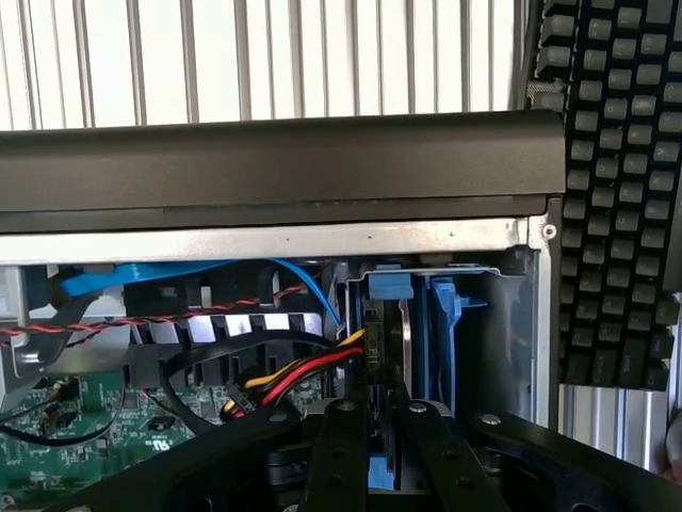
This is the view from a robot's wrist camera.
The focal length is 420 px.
Camera-to-slatted metal table @ x=268, y=53 range?
Answer: ~31.2 cm.
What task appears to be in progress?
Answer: Working on the inside of a computer
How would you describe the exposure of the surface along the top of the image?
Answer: The surface along the top is very bright and appears overexposed in places.
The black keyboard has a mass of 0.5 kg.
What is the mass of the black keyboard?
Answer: 0.5 kg
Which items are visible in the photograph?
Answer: An open computer case with a green circuit board, coloured cables and blue plastic parts, a black keyboard, a ridged metal surface and a black gripper are visible.
How far does the camera sit from the spot @ x=403, y=341?
Answer: ~16.7 cm.
How long would a straight line from the open computer case @ x=277, y=172 to the surface at x=577, y=477 be?
Answer: ~11.6 cm.
